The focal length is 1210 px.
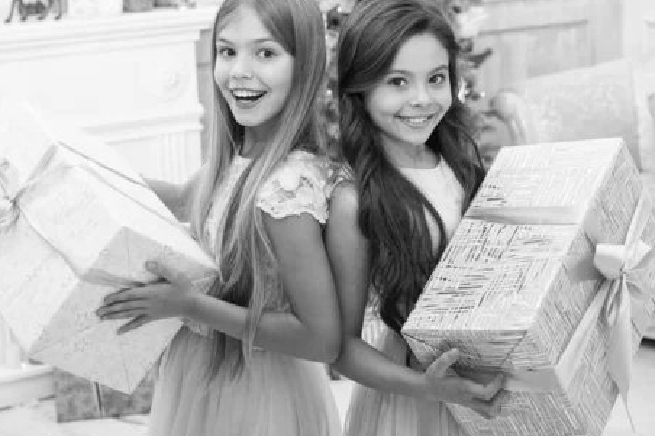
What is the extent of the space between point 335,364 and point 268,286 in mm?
158

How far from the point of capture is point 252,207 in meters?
1.83

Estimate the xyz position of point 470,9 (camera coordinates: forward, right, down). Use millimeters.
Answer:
(4494, 529, -774)

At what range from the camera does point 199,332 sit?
1963 mm

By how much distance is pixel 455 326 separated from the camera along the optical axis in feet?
5.30

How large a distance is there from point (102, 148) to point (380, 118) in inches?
19.8

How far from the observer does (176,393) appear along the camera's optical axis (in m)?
2.04

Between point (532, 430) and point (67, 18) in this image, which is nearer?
point (532, 430)

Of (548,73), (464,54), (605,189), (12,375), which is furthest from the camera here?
(548,73)

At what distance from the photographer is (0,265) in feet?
5.94

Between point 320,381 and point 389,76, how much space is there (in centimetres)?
56

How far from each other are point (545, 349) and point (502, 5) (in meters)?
3.69

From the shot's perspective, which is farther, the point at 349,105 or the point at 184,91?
the point at 184,91

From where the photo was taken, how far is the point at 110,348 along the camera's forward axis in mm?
1768

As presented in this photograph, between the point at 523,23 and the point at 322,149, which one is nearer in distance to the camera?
the point at 322,149

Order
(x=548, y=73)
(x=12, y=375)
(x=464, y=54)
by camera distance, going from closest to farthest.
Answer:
(x=12, y=375), (x=464, y=54), (x=548, y=73)

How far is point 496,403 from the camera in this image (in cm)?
169

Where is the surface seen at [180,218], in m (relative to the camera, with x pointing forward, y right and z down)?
(2.23, -0.27, 0.00)

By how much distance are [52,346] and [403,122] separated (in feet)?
2.01

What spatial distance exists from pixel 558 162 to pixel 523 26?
347 centimetres

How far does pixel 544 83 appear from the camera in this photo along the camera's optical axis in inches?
174

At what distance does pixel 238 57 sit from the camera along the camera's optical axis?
1.85 meters

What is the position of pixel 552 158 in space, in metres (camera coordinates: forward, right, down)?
(1.84, 0.34, -0.09)
